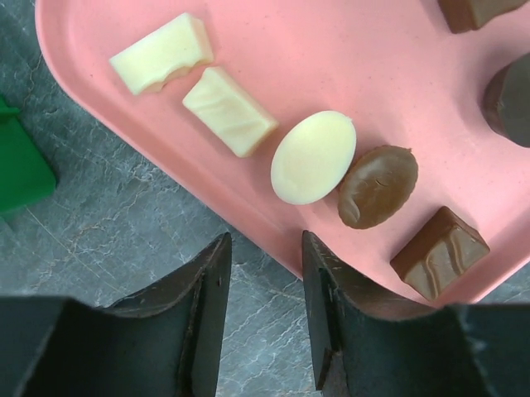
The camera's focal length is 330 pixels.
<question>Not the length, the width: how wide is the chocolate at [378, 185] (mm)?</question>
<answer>25</answer>
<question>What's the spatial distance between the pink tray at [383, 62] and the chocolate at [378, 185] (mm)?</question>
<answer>48</answer>
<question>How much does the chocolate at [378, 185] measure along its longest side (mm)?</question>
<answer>36</answer>
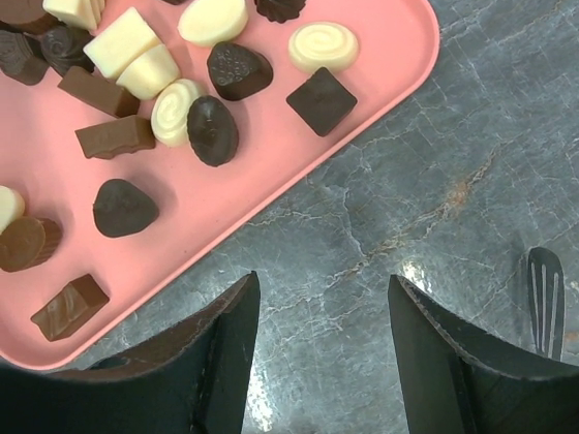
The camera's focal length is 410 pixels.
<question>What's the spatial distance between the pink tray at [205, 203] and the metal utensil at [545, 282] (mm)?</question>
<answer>186</answer>
